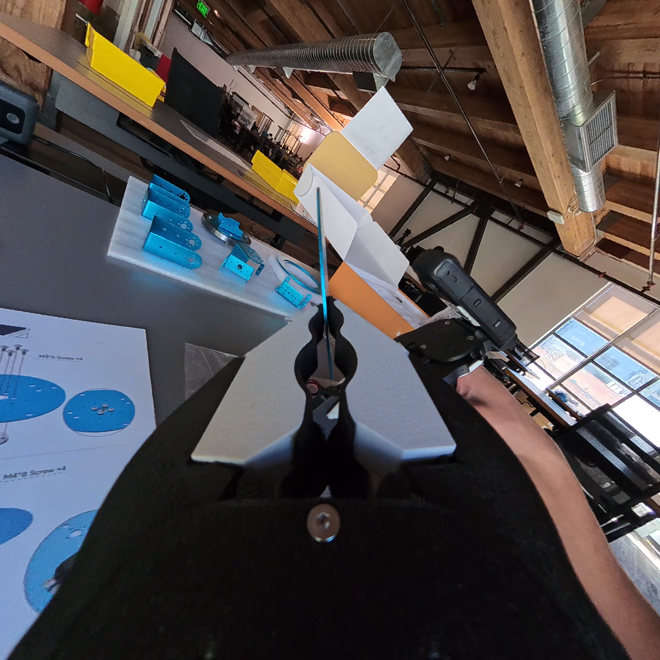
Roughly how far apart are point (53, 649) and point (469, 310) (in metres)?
0.264

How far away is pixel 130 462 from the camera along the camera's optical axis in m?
0.062

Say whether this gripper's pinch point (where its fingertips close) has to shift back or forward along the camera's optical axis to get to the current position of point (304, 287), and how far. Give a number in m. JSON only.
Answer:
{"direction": "forward", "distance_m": 0.385}

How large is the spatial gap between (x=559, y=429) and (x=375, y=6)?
608.7 cm

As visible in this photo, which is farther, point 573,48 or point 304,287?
point 573,48

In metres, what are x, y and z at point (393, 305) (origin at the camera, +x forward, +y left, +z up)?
(0.746, -0.172, 0.066)

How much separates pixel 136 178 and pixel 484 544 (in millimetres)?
647

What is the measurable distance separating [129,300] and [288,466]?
0.891ft

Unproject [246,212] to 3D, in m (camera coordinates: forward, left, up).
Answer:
(1.246, 0.374, 0.528)

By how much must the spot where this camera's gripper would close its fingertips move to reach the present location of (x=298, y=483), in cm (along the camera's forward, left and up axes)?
(4.4, 2.2, -12.3)

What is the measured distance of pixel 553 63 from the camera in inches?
90.61

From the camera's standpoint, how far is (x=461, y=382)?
0.267m

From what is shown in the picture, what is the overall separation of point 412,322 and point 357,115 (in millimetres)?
947

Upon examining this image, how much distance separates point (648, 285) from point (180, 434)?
687.2cm

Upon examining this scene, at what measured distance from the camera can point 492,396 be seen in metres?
0.257

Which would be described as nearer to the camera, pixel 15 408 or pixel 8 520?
pixel 8 520

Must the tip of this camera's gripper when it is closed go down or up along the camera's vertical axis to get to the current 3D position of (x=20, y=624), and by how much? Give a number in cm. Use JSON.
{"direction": "down", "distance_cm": 12.6}

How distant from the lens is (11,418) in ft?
0.485

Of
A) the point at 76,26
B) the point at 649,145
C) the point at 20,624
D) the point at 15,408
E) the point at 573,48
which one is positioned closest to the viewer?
the point at 20,624

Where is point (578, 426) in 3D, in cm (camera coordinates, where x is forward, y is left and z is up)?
(180.1, -161.5, -62.7)

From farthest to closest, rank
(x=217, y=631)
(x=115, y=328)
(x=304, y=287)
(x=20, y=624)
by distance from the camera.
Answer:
(x=304, y=287)
(x=115, y=328)
(x=20, y=624)
(x=217, y=631)

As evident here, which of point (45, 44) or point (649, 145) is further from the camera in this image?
point (649, 145)

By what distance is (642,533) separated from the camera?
378.6 cm

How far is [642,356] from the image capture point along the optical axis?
4.636m

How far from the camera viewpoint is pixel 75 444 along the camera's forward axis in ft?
0.513

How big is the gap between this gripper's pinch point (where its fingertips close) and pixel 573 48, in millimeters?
3565

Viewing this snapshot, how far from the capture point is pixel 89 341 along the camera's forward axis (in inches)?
8.17
